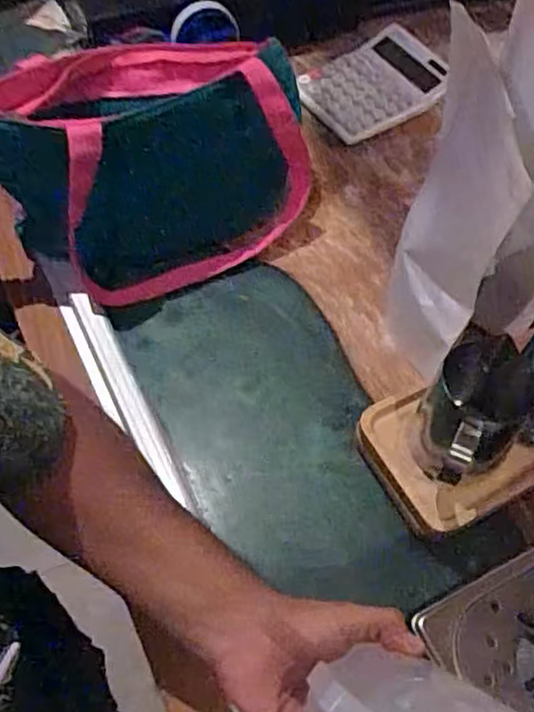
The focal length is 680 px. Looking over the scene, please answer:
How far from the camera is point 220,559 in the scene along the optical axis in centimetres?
45.5

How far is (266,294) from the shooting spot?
0.727 meters

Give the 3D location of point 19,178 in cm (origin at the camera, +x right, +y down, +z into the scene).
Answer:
(-21.8, -15.4, 64.6)

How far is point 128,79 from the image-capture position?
0.701 metres

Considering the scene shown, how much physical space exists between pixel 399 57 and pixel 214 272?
428mm

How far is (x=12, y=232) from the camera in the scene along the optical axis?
0.730 meters

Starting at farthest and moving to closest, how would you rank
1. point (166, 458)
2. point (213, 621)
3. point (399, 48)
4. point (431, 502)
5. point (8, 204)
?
point (399, 48) > point (8, 204) > point (166, 458) > point (431, 502) > point (213, 621)

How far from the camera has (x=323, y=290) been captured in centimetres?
72.7

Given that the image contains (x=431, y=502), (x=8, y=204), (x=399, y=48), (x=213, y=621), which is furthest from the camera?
(x=399, y=48)

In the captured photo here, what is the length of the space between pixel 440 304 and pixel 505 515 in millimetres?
198

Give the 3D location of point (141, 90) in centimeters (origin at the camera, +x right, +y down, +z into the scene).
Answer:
(-12.1, -25.9, 71.5)

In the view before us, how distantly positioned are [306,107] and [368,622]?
672mm

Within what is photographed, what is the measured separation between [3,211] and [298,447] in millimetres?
372

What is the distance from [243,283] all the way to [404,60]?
419mm

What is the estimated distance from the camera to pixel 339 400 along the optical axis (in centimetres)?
65.7

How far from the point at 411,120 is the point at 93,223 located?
1.394 feet

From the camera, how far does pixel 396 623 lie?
16.89 inches

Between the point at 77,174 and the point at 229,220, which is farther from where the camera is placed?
the point at 229,220

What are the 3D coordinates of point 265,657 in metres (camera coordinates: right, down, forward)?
(-0.001, 0.198, 0.430)

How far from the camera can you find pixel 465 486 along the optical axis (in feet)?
1.843

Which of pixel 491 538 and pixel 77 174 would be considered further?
pixel 77 174

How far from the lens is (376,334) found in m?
0.698

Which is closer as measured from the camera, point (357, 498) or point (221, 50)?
point (357, 498)
